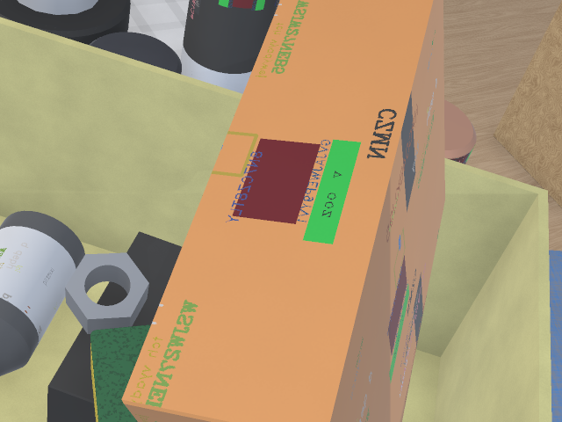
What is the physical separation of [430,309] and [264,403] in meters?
0.35

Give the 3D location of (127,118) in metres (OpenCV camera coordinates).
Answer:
(-0.095, -0.058, 0.511)

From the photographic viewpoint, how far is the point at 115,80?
49.3 centimetres

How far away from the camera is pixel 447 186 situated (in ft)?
1.61

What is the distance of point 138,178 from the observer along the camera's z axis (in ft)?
1.78

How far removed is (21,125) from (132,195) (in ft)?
0.28

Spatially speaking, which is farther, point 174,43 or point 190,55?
point 174,43

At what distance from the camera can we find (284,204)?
270 millimetres

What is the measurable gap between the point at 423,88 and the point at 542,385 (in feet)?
0.51

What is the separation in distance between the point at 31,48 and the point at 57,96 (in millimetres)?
34

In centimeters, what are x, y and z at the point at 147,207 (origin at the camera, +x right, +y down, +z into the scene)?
(-9.0, -0.3, 55.9)

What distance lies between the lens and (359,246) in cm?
25.5

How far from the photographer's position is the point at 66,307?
557 millimetres

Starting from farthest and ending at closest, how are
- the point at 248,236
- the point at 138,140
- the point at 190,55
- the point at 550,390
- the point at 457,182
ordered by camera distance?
the point at 190,55 > the point at 138,140 > the point at 457,182 > the point at 550,390 > the point at 248,236

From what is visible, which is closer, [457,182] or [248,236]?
[248,236]

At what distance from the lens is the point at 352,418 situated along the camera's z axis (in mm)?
256

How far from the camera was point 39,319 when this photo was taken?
1.631ft

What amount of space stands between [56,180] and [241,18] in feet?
0.71

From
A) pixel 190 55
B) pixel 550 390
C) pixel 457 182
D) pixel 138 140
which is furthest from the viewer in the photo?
pixel 190 55

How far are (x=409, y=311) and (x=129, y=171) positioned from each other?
0.25m

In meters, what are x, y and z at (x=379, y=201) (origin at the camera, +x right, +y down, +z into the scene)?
(0.032, -0.003, 0.264)

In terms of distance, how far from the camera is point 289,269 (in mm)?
255

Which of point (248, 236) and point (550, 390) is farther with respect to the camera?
point (550, 390)
